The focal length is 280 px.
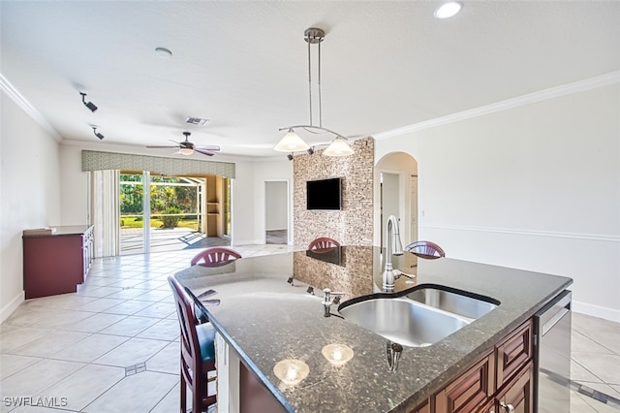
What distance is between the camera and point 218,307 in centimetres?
127

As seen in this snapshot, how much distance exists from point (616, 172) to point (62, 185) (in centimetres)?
928

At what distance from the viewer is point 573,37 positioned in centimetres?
238

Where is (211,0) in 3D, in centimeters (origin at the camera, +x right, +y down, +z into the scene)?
(-67, -139, 192)

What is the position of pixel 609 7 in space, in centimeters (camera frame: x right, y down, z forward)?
(215, -143, 204)

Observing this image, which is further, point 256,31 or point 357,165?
point 357,165

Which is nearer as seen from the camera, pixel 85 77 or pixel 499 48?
pixel 499 48

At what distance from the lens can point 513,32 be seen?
2293 mm

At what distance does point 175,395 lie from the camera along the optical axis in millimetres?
1993

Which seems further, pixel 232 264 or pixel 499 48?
pixel 499 48

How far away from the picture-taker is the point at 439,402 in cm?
79

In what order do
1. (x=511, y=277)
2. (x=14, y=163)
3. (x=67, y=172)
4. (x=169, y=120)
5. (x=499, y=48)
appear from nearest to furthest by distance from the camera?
(x=511, y=277) → (x=499, y=48) → (x=14, y=163) → (x=169, y=120) → (x=67, y=172)

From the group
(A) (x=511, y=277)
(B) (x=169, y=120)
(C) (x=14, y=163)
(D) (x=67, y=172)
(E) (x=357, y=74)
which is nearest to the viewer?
(A) (x=511, y=277)

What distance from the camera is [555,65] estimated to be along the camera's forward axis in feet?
9.39

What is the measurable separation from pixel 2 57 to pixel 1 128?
3.25ft

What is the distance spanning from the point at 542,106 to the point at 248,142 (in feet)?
17.5

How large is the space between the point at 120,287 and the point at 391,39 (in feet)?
16.4

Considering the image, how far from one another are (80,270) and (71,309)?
2.96ft

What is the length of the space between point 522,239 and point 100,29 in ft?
16.6

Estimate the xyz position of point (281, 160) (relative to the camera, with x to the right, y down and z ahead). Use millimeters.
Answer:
(-891, -1434, 8828)

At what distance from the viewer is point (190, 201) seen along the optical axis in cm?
1104

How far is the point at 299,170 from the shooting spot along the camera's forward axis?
26.6 feet

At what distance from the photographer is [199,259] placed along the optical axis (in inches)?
96.5
